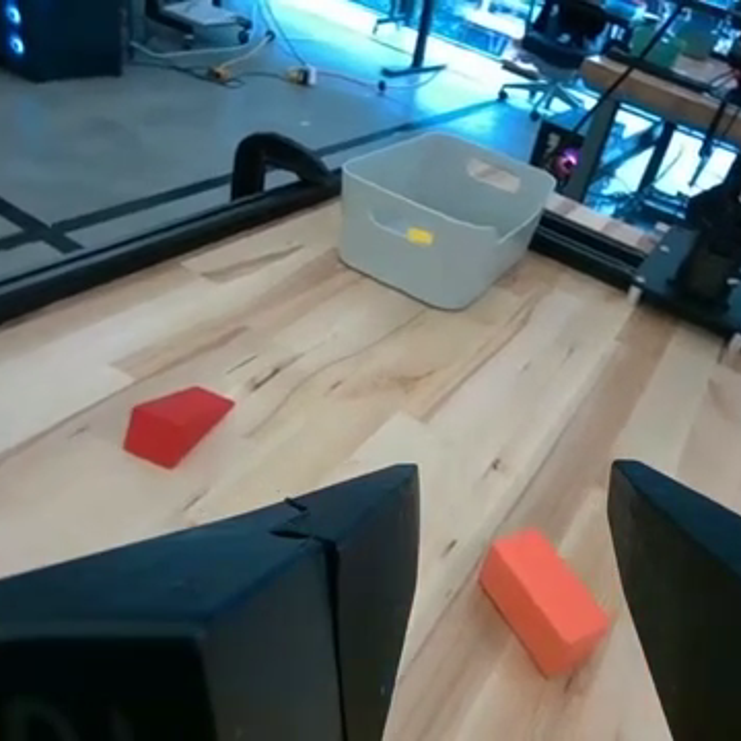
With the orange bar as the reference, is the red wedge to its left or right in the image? Left
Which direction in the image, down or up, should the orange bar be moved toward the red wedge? Up
